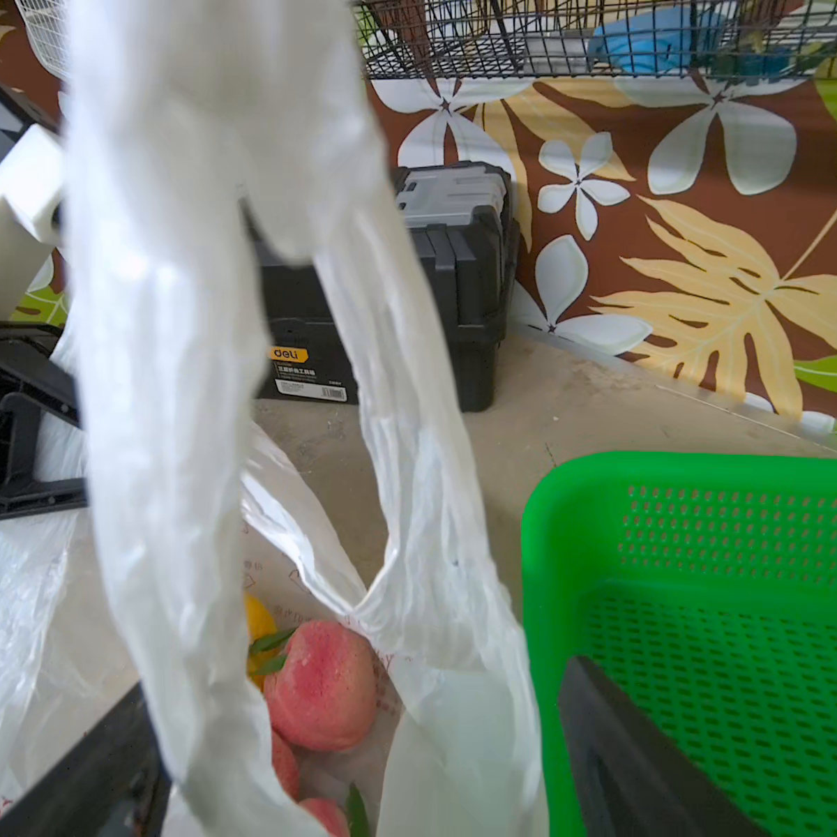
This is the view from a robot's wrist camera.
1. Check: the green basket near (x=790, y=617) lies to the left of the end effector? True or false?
False.
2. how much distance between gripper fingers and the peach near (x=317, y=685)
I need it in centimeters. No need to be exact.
21 centimeters.
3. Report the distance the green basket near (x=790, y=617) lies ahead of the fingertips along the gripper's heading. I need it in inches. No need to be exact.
6 inches.
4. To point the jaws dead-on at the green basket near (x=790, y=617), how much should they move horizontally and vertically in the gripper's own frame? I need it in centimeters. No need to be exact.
Right by 28 centimeters; down by 16 centimeters.
